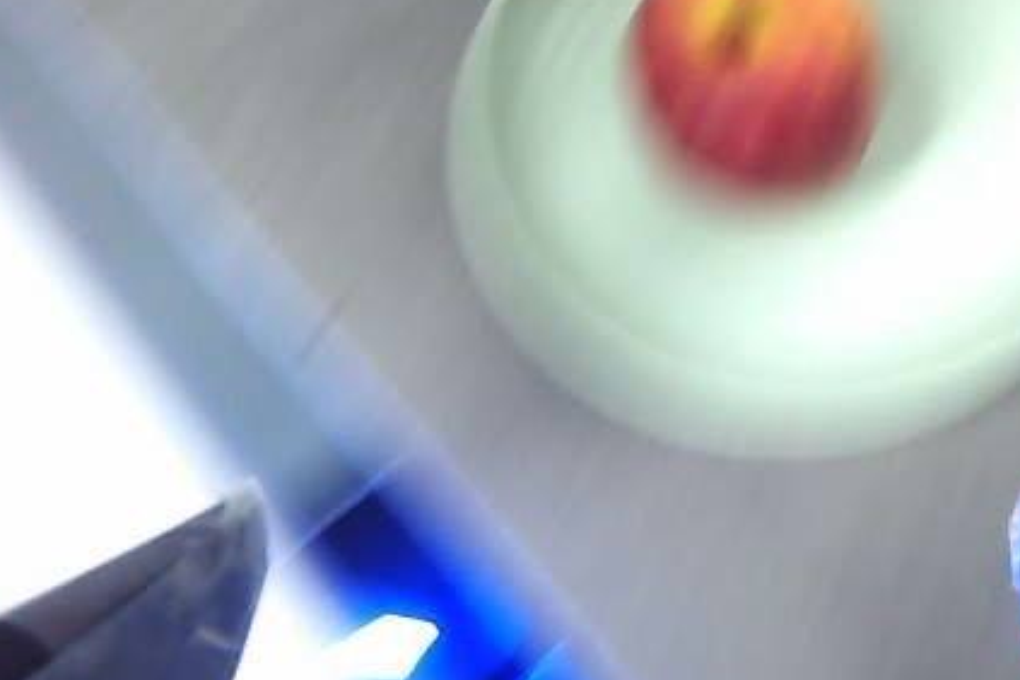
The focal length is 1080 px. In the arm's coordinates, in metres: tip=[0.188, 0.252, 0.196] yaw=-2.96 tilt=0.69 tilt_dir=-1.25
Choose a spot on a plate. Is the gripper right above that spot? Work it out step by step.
Plate: pixel (840, 317)
Going straight down, the gripper lands at: (714, 599)
Offset right in the image: about 0.038 m
Offset up in the image: about 0.080 m
Image right, in the arm's axes = (cos(yaw), sin(yaw)) = (cos(-2.96), sin(-2.96)) = (-0.984, -0.181)
Image up, in the arm's axes = (-sin(yaw), cos(yaw)) = (0.181, -0.984)
Move = offset right * image right + offset up * image up = 0.038 * (-0.984, -0.181) + 0.080 * (0.181, -0.984) = (-0.023, -0.086) m
Goal = tip + move = (0.188, 0.252) + (-0.023, -0.086) = (0.165, 0.166) m
Length of the move = sqrt((-0.023)^2 + (-0.086)^2) = 0.089 m
Lined up (within 0.02 m)? 0.089 >= 0.02, so no
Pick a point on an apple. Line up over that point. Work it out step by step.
Apple: pixel (755, 37)
Going straight down, the gripper lands at: (714, 599)
Offset right in the image: about 0.015 m
Offset up in the image: about 0.143 m
Image right, in the arm's axes = (cos(yaw), sin(yaw)) = (cos(-2.96), sin(-2.96)) = (-0.984, -0.181)
Image up, in the arm's axes = (-sin(yaw), cos(yaw)) = (0.181, -0.984)
Move = offset right * image right + offset up * image up = 0.015 * (-0.984, -0.181) + 0.143 * (0.181, -0.984) = (0.011, -0.143) m
Goal = tip + move = (0.188, 0.252) + (0.011, -0.143) = (0.199, 0.109) m
Length of the move = sqrt(0.011^2 + (-0.143)^2) = 0.143 m
Lined up before the move (within 0.02 m)? 0.143 >= 0.02, so no
